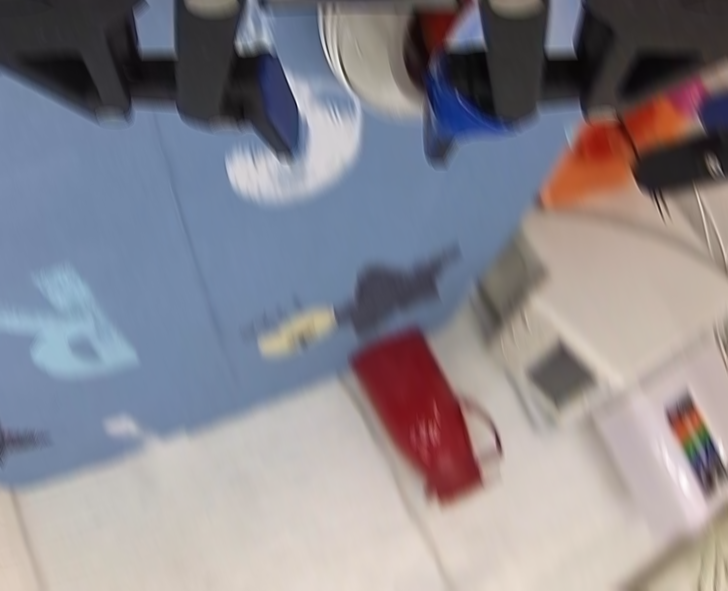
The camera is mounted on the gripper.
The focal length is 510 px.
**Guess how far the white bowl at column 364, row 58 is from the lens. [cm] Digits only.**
24.2

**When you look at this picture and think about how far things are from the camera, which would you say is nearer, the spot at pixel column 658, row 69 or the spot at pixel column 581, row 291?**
spot at pixel column 658, row 69

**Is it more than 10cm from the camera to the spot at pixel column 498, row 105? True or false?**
False.

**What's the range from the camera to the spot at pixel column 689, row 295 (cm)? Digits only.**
84.0

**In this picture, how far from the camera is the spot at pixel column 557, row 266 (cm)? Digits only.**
83.5

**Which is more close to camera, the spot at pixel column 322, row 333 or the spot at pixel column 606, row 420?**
spot at pixel column 322, row 333

